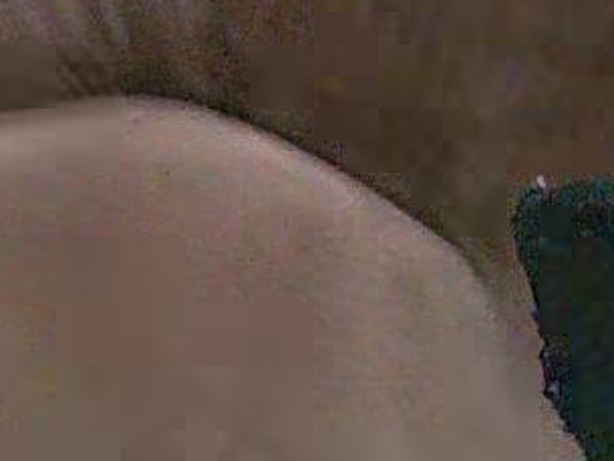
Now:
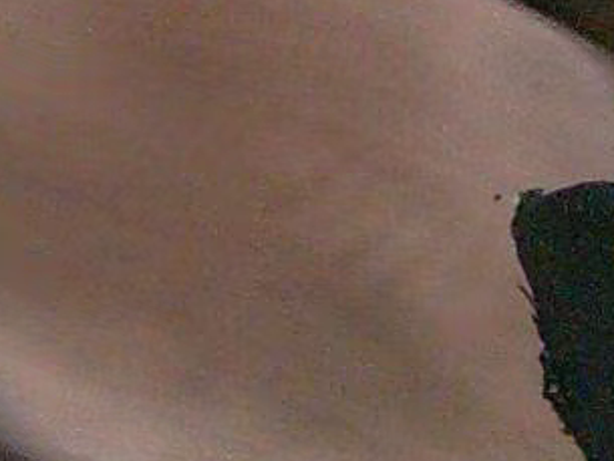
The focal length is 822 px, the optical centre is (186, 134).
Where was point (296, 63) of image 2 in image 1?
[187, 318]
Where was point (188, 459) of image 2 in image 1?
out of view
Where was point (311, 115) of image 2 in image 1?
[195, 381]
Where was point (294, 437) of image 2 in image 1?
out of view
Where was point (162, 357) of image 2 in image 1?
out of view
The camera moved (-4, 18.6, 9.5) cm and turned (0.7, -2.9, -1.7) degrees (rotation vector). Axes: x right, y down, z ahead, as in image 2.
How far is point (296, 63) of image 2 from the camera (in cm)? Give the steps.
Match in image 1: (187, 318)
Lens distortion: small
With the camera's turn undone = (187, 318) rotated by (-0.7, 2.9, 1.7) degrees = (223, 329)
Shift in y = 329 - 63 = 266 px
Pixels from centre = 329 - 134 = 195 px
Depth = (focal length × move down - pixels from centre × move ahead) / shift = (822 × 18.6 - 195 × 9.5) / 266 = (15289.2 - 1852.5) / 266 = 13436.7 / 266 = 50.5 cm
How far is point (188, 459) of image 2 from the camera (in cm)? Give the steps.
Match in image 1: out of view, so can't triangulate
Depth ≈ 32.6 cm
